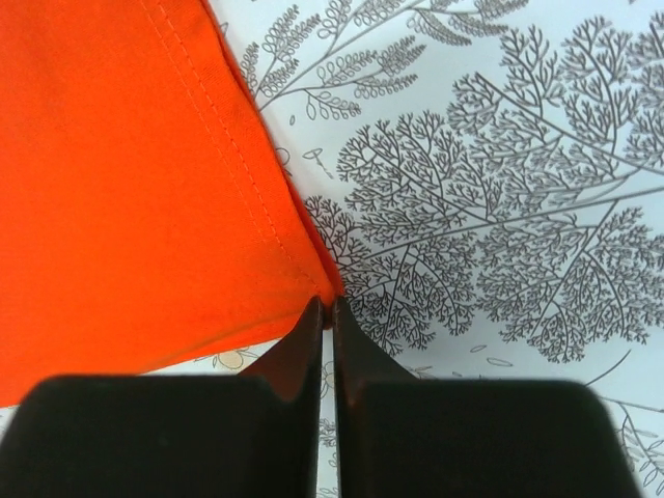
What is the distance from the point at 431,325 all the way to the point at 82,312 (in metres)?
0.149

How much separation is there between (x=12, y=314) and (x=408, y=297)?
0.594 ft

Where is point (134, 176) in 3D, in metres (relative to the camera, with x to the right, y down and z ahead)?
(-0.071, -0.027, 0.145)

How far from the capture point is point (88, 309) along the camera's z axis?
17.7cm

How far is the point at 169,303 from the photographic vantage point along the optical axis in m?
0.167

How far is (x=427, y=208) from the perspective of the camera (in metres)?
0.130

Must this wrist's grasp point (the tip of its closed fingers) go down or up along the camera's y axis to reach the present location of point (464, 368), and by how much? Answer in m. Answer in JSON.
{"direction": "down", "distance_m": 0.024}

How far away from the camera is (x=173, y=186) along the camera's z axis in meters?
0.143

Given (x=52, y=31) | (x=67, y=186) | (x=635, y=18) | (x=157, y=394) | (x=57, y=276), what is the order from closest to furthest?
(x=157, y=394)
(x=635, y=18)
(x=52, y=31)
(x=67, y=186)
(x=57, y=276)

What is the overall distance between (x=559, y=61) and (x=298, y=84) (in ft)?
0.236

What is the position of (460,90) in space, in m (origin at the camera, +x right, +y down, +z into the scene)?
(0.036, -0.046, 0.114)

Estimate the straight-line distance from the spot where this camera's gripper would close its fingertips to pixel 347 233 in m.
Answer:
0.028

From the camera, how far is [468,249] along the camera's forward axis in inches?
5.24

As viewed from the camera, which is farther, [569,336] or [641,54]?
[569,336]

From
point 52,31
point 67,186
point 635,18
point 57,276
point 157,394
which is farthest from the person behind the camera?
point 57,276

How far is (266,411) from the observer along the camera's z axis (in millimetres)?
39

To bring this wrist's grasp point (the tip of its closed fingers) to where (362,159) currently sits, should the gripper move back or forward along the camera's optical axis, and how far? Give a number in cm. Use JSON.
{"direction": "back", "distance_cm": 2.1}

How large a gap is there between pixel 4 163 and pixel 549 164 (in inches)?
7.58

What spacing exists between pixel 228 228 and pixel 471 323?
0.305 ft

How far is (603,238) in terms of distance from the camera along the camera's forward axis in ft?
0.401

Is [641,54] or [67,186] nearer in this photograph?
[641,54]

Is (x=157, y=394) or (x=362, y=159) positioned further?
(x=362, y=159)

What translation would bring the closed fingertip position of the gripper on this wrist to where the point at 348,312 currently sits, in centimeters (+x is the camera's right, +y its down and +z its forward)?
(0.6, -0.1, -2.4)

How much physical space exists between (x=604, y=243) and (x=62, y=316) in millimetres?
215

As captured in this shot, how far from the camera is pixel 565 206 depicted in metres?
0.121

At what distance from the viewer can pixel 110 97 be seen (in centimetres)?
13.4

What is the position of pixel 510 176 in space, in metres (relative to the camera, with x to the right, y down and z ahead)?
(0.053, -0.023, 0.121)
